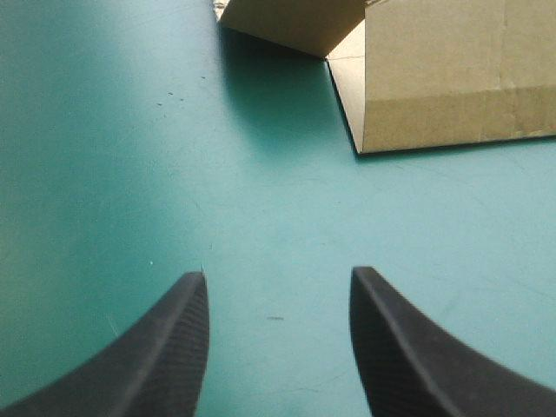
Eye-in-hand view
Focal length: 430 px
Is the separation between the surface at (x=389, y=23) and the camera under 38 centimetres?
yes

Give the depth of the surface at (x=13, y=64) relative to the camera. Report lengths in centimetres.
Maybe 34.6 centimetres.

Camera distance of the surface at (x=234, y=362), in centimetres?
Depth: 22.9 centimetres.

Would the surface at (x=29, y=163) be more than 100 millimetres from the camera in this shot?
yes

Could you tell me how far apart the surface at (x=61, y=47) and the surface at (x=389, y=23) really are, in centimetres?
Just about 26.3 centimetres.

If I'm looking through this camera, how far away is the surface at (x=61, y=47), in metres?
About 0.358 metres from the camera.

